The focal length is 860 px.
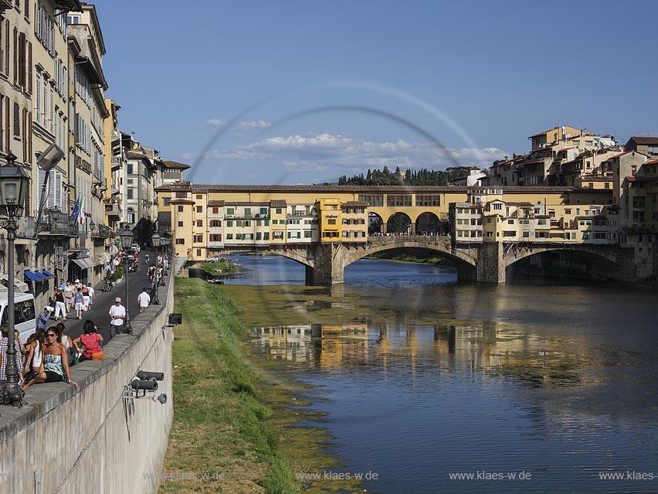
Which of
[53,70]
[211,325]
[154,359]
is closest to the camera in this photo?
[154,359]

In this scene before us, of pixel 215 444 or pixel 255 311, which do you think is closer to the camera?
pixel 215 444

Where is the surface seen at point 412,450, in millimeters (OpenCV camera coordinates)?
(2476, 6057, 25564)

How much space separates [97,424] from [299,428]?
16.7 meters

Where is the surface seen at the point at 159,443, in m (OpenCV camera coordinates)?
(-3.87, 4.47, 19.63)

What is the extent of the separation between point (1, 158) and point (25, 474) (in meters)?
20.4

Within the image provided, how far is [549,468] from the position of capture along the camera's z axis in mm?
23940

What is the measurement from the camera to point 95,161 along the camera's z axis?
193 feet

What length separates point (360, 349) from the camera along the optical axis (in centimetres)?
4717

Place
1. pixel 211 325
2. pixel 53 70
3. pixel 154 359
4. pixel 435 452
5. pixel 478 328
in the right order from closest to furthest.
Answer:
pixel 154 359 < pixel 435 452 < pixel 53 70 < pixel 211 325 < pixel 478 328

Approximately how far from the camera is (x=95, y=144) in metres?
60.1

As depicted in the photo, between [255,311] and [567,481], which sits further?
[255,311]

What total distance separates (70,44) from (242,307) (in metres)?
28.6

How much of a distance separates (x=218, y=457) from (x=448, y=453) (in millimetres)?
7149

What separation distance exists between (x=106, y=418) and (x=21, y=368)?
161 cm

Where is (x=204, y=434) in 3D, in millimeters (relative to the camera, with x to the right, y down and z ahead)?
(-3466, 5196, 23905)

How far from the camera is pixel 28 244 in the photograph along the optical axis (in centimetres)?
3218

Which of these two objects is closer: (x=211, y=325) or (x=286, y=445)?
(x=286, y=445)

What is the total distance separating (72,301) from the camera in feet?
113

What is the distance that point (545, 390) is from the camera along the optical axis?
115 ft

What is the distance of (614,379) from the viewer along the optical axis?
3775 cm

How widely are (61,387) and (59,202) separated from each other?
30.4 metres

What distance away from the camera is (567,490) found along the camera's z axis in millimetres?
22158
